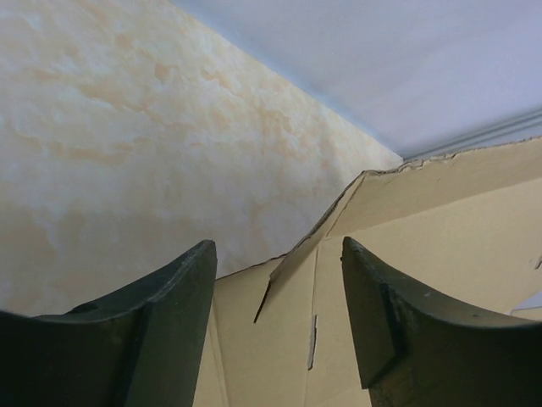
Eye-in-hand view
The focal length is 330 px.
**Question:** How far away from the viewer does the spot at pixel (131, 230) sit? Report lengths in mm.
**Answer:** 238 mm

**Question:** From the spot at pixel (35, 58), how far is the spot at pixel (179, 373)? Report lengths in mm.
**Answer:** 227 mm

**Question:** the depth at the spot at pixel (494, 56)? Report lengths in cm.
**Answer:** 56.4 cm

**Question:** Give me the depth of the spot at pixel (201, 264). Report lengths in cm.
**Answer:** 12.4 cm

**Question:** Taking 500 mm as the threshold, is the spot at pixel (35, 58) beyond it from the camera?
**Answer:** No

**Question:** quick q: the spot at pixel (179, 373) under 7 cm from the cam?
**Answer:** No

